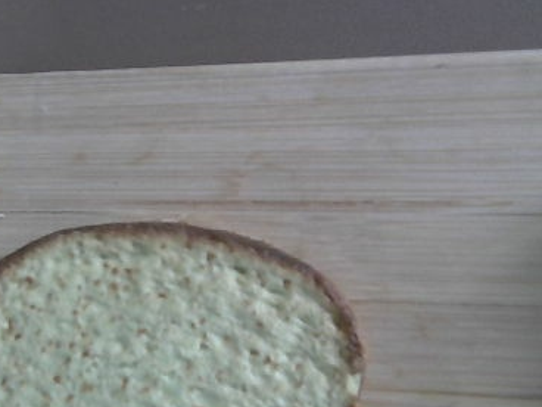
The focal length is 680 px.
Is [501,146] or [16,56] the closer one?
[501,146]

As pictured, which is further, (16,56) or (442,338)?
(16,56)

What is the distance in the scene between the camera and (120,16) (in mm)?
211

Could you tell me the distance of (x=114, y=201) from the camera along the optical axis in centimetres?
19.0

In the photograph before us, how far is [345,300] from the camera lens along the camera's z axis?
0.181 metres

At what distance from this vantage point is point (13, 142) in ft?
0.638

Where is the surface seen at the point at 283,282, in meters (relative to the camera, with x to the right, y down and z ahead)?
(0.003, 0.019, 0.165)

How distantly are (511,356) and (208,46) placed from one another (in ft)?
0.397

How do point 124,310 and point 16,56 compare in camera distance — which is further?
point 16,56

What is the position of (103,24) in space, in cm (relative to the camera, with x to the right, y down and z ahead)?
(-5.3, -5.6, 21.2)

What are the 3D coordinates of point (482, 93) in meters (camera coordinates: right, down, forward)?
(0.054, -0.028, 0.180)

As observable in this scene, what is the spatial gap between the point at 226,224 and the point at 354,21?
2.79 inches

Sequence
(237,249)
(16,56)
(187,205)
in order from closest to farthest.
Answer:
(237,249)
(187,205)
(16,56)

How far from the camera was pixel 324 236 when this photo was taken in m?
0.182

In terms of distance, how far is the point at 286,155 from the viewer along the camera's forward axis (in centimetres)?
18.5

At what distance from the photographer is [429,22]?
19.9 centimetres

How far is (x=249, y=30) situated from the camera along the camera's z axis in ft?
0.674

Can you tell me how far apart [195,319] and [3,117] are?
0.086m

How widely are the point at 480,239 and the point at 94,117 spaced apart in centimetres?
11.0

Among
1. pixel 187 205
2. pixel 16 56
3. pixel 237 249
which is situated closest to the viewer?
pixel 237 249

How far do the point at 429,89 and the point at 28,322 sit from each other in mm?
120

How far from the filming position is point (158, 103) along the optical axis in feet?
0.624
